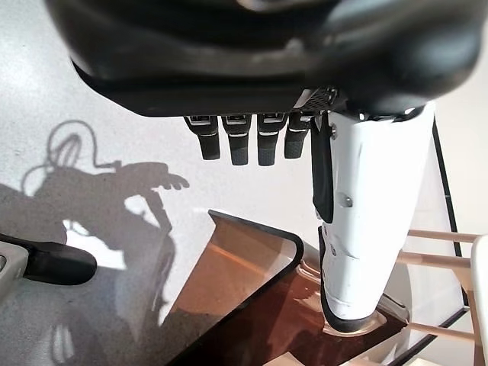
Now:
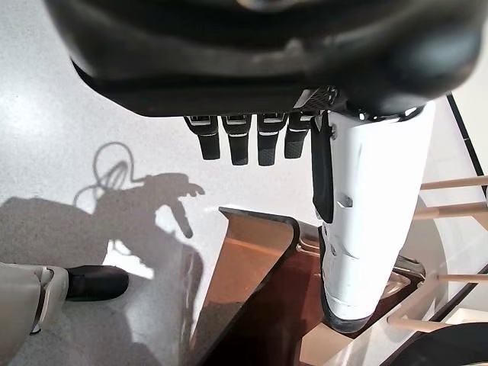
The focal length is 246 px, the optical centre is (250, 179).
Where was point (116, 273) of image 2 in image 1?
[85, 257]
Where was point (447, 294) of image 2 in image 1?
[407, 342]
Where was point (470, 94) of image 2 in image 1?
[458, 154]
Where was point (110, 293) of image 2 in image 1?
[72, 278]
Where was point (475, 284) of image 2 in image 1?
[435, 337]
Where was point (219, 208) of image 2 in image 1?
[209, 211]
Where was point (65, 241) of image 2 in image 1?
[37, 211]
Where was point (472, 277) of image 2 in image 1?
[433, 329]
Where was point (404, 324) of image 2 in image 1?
[365, 364]
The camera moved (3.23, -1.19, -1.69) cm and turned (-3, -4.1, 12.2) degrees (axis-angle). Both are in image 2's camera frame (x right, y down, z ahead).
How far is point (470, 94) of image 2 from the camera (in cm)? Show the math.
Same point in image 1: (458, 154)
Lens distortion: small
Corrected for the turn = (458, 154) rotated by (3, 4.1, -12.2) degrees = (480, 90)
Shift in x = 480 − 470 = 10 px
Pixels from centre = 480 − 250 = 230 px
Depth = (focal length × move right − pixels from centre × move ahead) / shift = (246 × 3.23 − 230 × (-1.69)) / 10 = (794.58 − (-388.7)) / 10 = 1183.28 / 10 = 118.3 cm
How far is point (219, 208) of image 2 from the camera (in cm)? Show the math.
Same point in image 1: (209, 211)
Lens distortion: small
Corrected for the turn = (209, 211) rotated by (3, 4.1, -12.2) degrees = (233, 204)
Shift in x = 233 − 219 = 14 px
Pixels from centre = 233 − 250 = -17 px
Depth = (focal length × move right − pixels from centre × move ahead) / shift = (246 × 3.23 − (-17) × (-1.69)) / 14 = (794.58 − 28.73) / 14 = 765.85 / 14 = 54.7 cm
